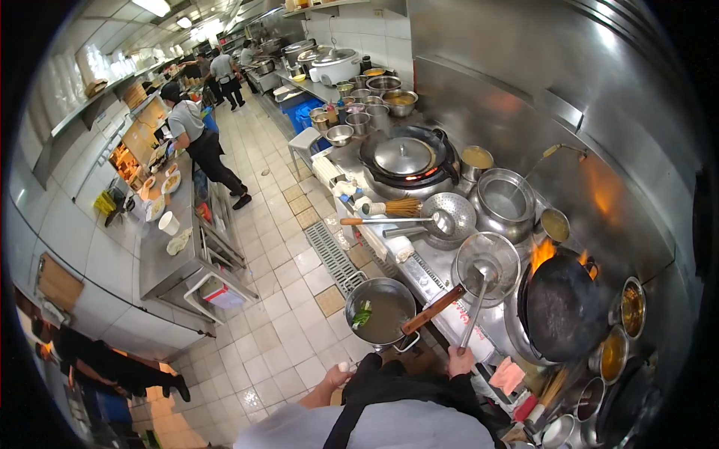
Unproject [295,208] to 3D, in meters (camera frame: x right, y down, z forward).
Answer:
(-0.598, -0.148, 2.107)

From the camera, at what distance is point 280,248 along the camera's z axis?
190.4 cm

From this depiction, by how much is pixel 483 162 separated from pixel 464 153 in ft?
0.387

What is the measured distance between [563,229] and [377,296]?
988mm

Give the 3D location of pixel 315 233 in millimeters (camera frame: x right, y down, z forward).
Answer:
(-370, 75, 1948)

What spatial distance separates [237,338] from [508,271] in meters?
1.861

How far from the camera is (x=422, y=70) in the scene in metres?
1.330

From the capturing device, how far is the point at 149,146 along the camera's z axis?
1775 mm

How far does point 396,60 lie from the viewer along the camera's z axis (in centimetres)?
150.6

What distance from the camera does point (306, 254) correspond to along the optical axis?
73.07 inches

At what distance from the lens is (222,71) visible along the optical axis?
2.749m

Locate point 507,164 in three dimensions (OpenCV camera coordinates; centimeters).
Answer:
(93.3, -38.0, 120.4)

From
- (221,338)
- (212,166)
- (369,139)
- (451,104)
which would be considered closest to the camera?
(369,139)

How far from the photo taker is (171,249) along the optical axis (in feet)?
3.299

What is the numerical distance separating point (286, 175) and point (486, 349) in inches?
91.94

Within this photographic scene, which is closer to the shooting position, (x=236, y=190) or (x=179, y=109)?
(x=179, y=109)

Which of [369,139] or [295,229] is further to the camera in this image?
[295,229]

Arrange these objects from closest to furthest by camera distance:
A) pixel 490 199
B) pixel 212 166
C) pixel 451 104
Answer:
pixel 490 199 → pixel 451 104 → pixel 212 166

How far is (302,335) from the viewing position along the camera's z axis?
4.788ft

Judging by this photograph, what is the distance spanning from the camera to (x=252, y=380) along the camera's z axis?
4.178ft

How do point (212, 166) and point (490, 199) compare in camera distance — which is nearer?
point (490, 199)

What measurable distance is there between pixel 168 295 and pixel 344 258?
1.407 m

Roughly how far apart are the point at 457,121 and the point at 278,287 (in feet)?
5.890
